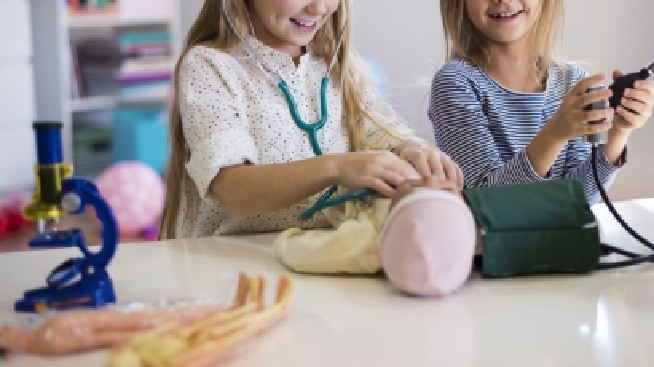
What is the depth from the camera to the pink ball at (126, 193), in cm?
329.7
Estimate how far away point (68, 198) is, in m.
0.81
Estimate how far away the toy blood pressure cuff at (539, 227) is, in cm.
91.9
